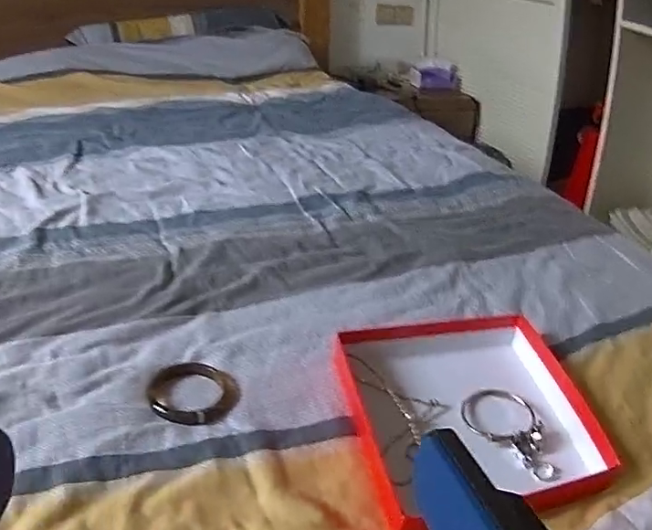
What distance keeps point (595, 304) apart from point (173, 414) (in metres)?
0.514

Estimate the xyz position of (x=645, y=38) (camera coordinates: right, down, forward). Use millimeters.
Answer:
(1051, -702, 1485)

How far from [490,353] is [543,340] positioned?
6.9cm

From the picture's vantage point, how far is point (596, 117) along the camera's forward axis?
1721mm

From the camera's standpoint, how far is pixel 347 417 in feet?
1.564

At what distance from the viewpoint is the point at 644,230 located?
1607mm

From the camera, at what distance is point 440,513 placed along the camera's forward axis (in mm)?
102

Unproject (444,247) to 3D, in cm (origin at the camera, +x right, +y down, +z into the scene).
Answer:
(16.1, -2.4, 75.3)

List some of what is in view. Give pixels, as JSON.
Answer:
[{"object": "brown bangle", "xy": [194, 393]}]

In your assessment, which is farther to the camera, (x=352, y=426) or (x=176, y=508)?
(x=352, y=426)

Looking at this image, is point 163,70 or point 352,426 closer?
point 352,426

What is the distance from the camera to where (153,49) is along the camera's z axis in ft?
5.149

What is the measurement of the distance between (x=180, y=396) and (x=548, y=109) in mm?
1647

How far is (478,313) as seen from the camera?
0.618m

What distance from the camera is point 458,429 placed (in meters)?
0.473

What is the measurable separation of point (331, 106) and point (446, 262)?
788 millimetres

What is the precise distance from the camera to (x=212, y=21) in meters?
1.748

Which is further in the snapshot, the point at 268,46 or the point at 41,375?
the point at 268,46
